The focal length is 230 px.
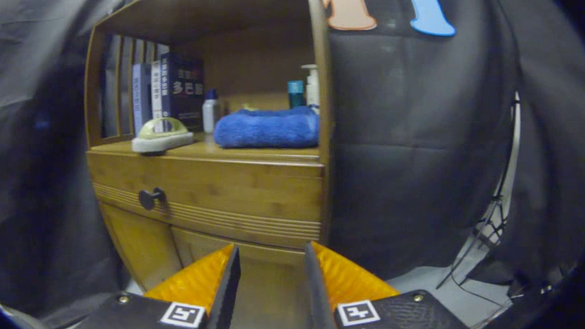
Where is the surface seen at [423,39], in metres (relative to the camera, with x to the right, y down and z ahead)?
(0.434, -0.454, 0.558)

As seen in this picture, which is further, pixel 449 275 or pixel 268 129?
pixel 449 275

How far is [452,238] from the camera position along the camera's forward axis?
31.02 inches

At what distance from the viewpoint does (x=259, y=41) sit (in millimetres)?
623

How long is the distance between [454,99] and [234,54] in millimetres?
731

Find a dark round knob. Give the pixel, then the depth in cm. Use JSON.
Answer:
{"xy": [150, 198], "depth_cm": 34.6}

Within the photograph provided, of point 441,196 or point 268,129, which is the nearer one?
point 268,129

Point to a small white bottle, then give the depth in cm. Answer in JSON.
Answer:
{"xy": [210, 111], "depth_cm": 61.0}

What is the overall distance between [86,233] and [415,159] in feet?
4.201

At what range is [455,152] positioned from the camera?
2.147 ft

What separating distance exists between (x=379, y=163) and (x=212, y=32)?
2.394 ft

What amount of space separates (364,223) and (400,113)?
450 millimetres

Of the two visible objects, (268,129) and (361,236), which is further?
(361,236)

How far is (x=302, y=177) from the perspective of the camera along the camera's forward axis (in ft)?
1.037

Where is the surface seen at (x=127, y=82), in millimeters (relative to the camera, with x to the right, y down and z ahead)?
(-510, -293, 548)

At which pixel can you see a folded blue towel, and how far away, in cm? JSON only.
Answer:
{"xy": [267, 128], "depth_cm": 34.9}

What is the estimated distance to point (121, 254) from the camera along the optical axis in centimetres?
51.8

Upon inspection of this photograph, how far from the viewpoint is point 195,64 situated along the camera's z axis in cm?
63.9

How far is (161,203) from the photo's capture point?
0.385m

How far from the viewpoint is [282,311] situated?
0.417 metres
